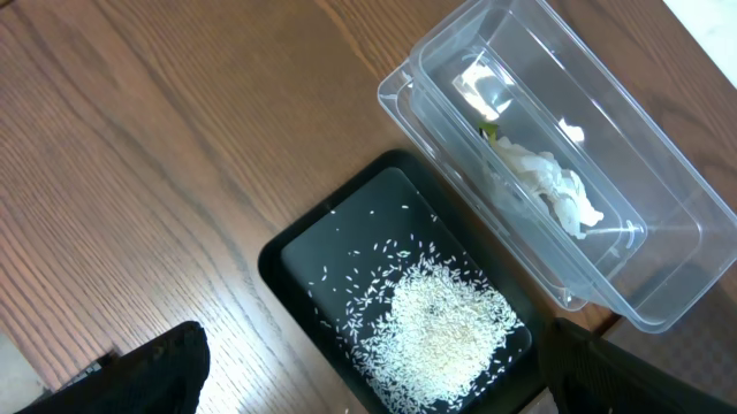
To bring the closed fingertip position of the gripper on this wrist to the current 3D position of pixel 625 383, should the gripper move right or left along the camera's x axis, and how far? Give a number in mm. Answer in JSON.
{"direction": "right", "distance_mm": 46}

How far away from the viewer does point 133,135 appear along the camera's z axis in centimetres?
38.4

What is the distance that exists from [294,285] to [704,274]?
1.240ft

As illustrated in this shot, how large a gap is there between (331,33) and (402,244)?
247 mm

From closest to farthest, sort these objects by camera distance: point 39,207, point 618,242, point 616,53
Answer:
point 39,207 < point 618,242 < point 616,53

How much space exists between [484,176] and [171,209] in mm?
323

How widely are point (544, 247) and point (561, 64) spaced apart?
0.18m

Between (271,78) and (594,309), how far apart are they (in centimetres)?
43.9

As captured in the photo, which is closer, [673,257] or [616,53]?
[673,257]

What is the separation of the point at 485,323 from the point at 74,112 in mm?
482

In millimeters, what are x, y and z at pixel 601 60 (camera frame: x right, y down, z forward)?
(279, -179, 448)

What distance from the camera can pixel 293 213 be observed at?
1.283 ft

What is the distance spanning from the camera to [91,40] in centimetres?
38.9

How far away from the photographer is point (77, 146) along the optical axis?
14.88 inches

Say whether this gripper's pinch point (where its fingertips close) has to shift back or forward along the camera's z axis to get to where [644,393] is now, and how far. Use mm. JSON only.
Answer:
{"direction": "back", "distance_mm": 34}

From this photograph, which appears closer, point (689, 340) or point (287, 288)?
point (287, 288)

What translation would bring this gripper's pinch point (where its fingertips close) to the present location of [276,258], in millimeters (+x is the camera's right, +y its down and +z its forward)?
(-96, 18, 287)

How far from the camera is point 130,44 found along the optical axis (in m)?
0.39

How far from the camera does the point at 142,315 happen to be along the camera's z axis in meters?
0.37

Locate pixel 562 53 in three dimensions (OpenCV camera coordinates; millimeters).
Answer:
(181, -146, 351)

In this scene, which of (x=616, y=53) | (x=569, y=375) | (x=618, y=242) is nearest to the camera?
(x=569, y=375)

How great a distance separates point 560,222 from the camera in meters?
0.38

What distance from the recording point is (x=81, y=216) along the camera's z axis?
37.2 cm

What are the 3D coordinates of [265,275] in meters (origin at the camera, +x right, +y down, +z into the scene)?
(-0.108, 0.069, 0.380)

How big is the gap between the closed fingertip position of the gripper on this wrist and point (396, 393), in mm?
327

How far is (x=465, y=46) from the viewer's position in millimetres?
413

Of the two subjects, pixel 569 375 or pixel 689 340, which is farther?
pixel 689 340
